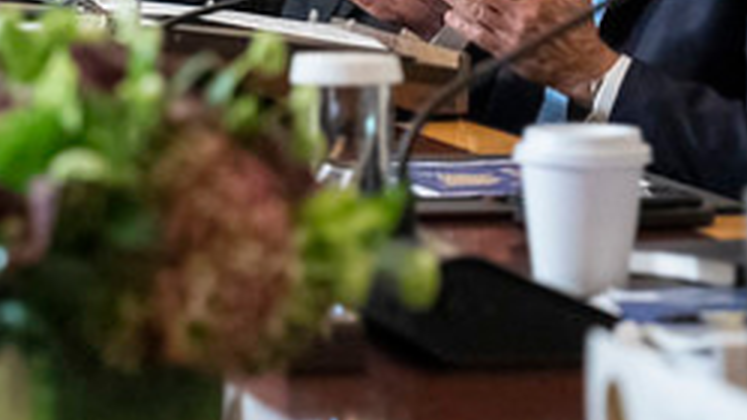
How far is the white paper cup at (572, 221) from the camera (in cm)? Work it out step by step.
Endpoints: (582, 122), (582, 297)
True size ≈ 12.4 cm
Apparent size = 297 − 122 = 175 px
Focal length ≈ 2860 px
Distance from the camera = focal length × true size ÷ apparent size = 2860 × 12.4 ÷ 175 = 202.7 cm
